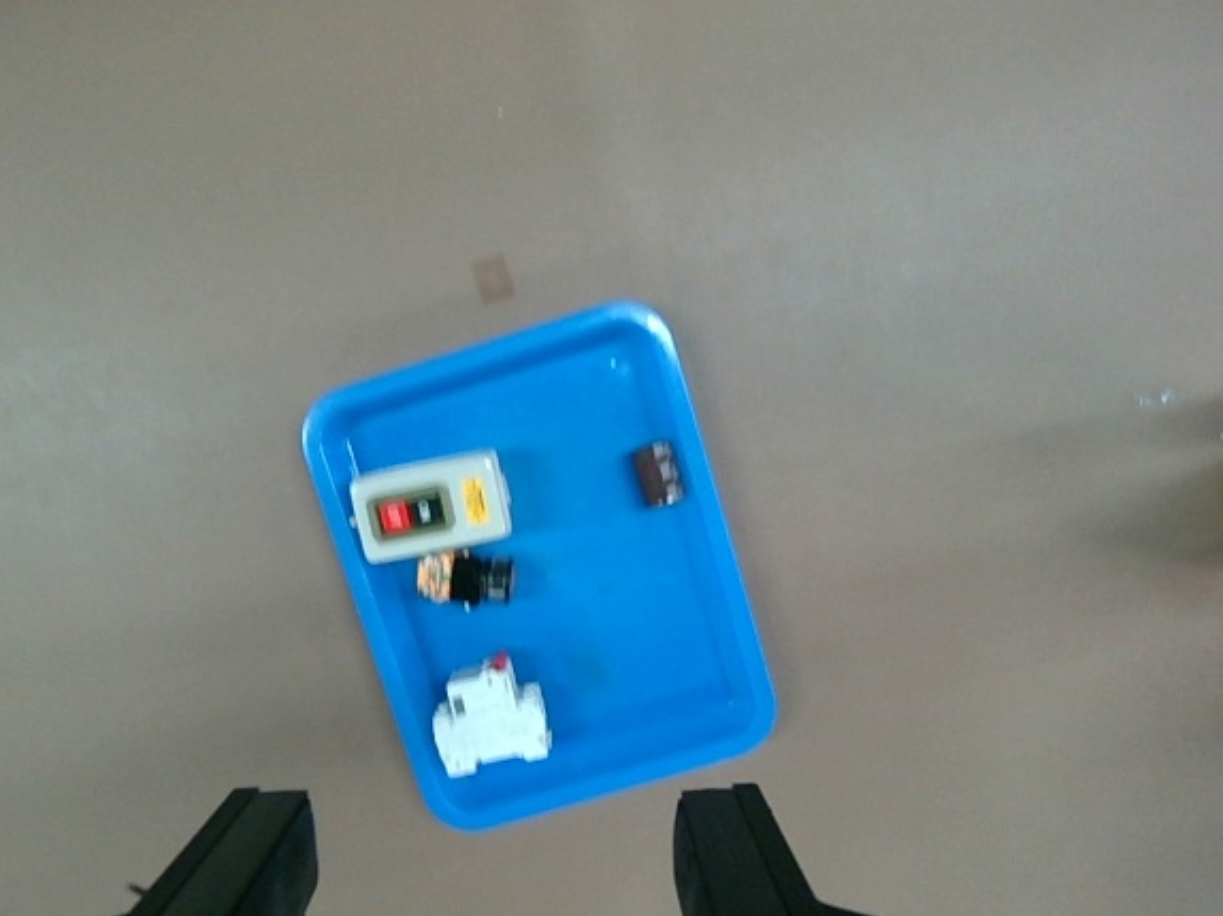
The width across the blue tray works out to 10.3 inches.
